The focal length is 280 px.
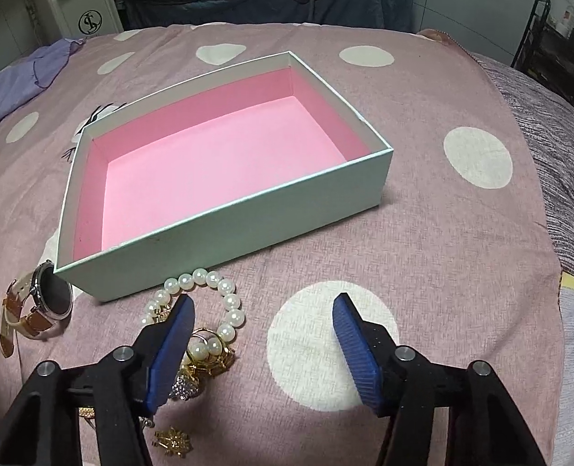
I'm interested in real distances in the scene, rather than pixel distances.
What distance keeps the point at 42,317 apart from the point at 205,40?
16.57 inches

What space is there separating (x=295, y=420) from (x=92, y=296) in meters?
0.153

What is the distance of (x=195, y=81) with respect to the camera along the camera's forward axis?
205mm

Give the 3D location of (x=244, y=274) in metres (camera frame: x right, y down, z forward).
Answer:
(-0.024, 0.024, 0.162)

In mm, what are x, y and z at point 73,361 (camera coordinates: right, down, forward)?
(-138, 88, 132)

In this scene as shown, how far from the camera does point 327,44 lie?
0.314m

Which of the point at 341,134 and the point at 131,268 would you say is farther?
the point at 341,134

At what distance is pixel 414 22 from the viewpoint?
923 mm

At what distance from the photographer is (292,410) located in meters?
0.119

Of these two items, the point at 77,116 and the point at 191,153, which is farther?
the point at 77,116

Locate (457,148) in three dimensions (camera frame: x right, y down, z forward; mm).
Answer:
(145, -69, 198)

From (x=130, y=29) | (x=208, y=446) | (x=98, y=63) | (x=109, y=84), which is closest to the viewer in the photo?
(x=208, y=446)

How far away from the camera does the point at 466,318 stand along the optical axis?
0.132 meters

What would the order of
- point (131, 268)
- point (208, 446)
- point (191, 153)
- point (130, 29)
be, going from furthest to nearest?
1. point (130, 29)
2. point (191, 153)
3. point (131, 268)
4. point (208, 446)

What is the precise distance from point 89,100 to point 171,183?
9.10 inches

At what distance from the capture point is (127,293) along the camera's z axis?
0.156 meters

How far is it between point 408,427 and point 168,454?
0.424ft

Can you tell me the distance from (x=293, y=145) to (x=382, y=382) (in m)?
0.184

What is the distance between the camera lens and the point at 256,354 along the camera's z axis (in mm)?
137

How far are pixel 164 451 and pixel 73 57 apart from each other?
0.676 metres

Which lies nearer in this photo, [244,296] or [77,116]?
[244,296]

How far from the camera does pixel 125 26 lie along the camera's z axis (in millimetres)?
1182

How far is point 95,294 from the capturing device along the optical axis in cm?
14.5
